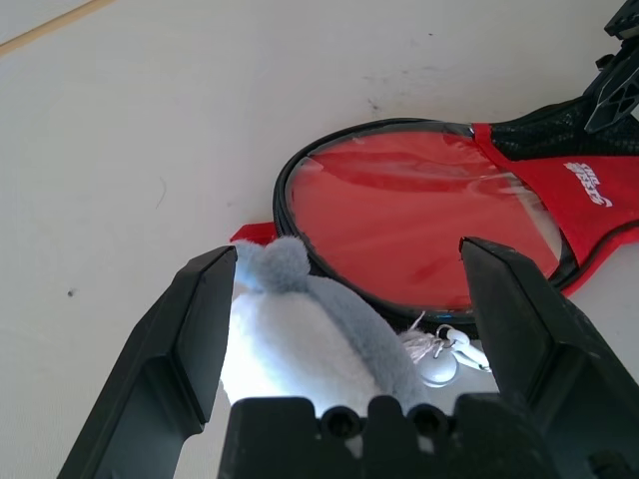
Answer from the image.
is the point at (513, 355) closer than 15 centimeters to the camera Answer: Yes
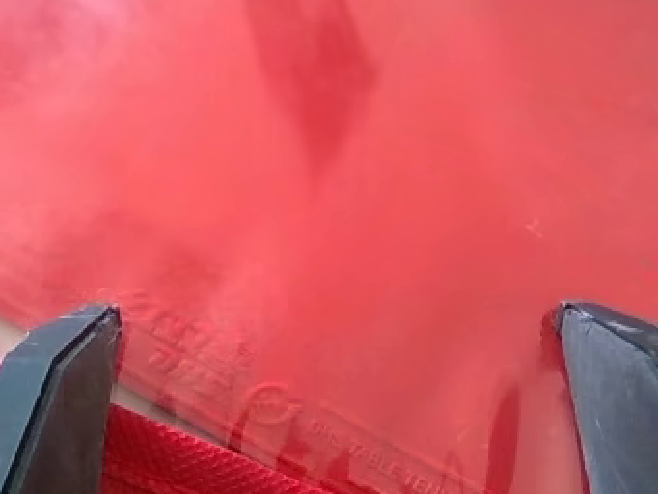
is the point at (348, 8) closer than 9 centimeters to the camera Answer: No
